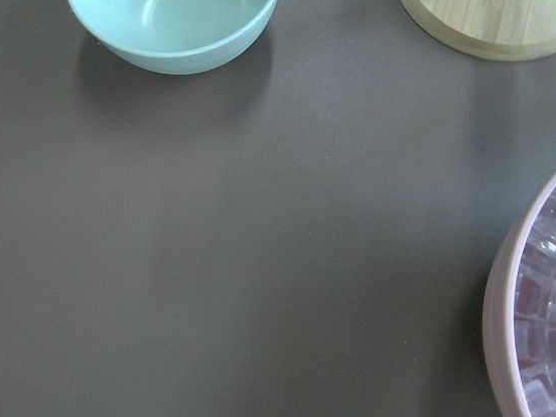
Question: I want to know how far the surface at (330, 411) is from the camera. In cm, please.
Answer: Maybe 26.6 cm.

Question: Give the depth of the surface at (384, 135) relative to the camera. In cm, please.
Answer: It's 30.7 cm away.

Question: Is it the case that the surface at (114, 172) is closer to the camera than the surface at (520, 414)? Write 1 for yes and 0 for no.
Answer: 0

Question: The surface at (283, 336) is how far from the camera? In cm, please.
Answer: Depth: 27.6 cm.

Question: does the surface at (138, 174) exceed 10 cm in distance from the camera
Write 1 for yes and 0 for no.
Answer: 1

